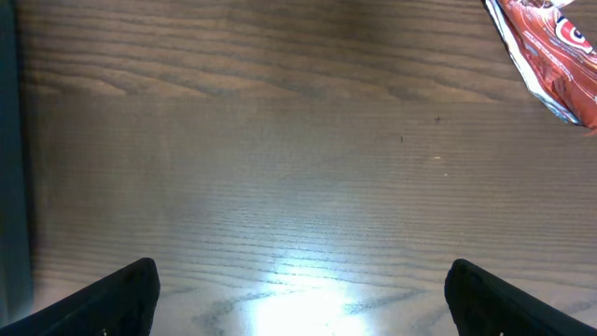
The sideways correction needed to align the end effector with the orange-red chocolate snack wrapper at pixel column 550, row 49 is 0.23m to the right.
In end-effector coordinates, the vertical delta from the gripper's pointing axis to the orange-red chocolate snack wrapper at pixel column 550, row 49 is 0.05m up.
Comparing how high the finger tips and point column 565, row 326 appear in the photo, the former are higher.
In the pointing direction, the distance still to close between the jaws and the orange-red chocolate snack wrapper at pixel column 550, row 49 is 0.22m.
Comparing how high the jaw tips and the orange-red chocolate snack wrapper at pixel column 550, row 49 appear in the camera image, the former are lower.
